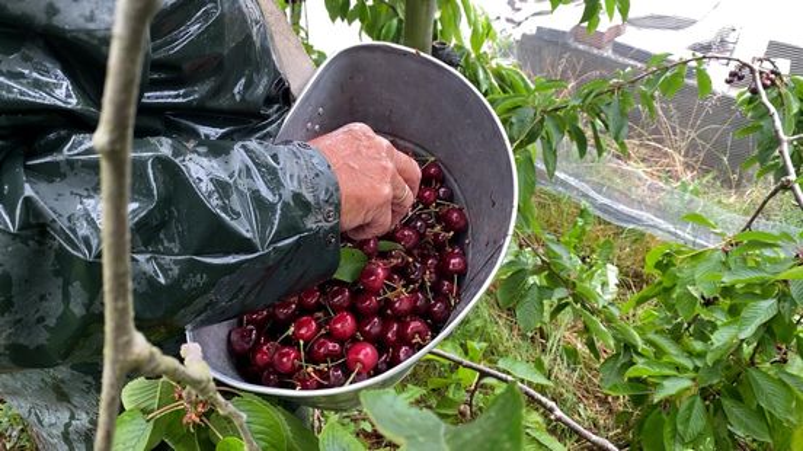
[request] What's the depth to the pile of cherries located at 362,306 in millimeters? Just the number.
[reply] 910
